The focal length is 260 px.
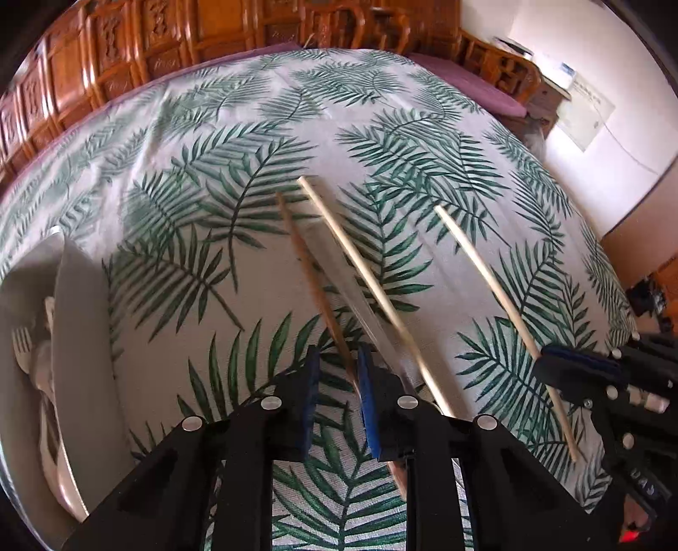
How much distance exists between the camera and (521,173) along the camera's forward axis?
23.6 cm

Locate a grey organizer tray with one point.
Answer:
[85, 339]

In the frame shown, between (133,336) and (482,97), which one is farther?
(482,97)

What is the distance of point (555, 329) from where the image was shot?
0.500 feet

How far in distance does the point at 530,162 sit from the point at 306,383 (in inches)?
15.13

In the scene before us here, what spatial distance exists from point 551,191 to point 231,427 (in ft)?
1.287

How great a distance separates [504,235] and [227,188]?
225 millimetres

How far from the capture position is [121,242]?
14.7cm

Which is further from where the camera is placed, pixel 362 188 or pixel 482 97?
pixel 482 97

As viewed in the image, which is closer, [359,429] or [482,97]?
[359,429]

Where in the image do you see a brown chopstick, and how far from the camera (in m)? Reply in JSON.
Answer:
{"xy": [312, 276], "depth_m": 0.150}

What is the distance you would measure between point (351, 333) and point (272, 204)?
0.337 ft

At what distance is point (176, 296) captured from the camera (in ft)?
0.445

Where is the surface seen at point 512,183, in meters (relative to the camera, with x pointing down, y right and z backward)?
(-0.115, 0.191, -0.222)

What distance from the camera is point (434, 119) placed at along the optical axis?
257mm

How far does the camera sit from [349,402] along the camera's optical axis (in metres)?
0.123

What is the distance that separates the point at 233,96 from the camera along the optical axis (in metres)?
0.245

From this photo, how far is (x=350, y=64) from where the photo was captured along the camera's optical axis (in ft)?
1.080

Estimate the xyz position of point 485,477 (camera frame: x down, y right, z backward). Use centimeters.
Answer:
(4.8, 3.7, -4.5)
